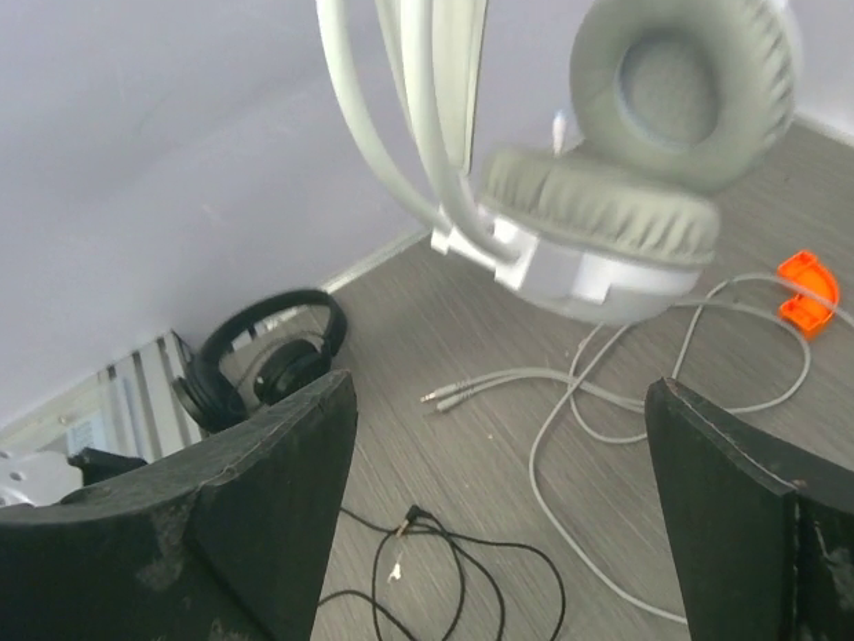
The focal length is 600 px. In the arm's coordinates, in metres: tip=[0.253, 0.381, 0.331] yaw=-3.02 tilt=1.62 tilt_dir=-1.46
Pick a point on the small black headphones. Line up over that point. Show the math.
Small black headphones: pixel (296, 364)
Going straight down, the gripper lands: below the picture
Error right in the picture ≈ -0.243 m
Error up in the picture ≈ 0.238 m
Picture right, in the arm's axes = (cos(yaw), sin(yaw)) = (cos(-3.02), sin(-3.02)) = (-0.993, -0.121)
Picture up, in the arm's axes = (-sin(yaw), cos(yaw)) = (0.121, -0.993)
Move = error right × picture right + error up × picture up = -0.243 × (-0.993, -0.121) + 0.238 × (0.121, -0.993) = (0.270, -0.207) m
Goal = tip + move = (0.253, 0.381) + (0.270, -0.207) = (0.523, 0.174) m
Length of the move = √(0.270² + (-0.207)²) = 0.340 m
Lined up already (within 0.02 m)? 0.340 ≥ 0.02, so no
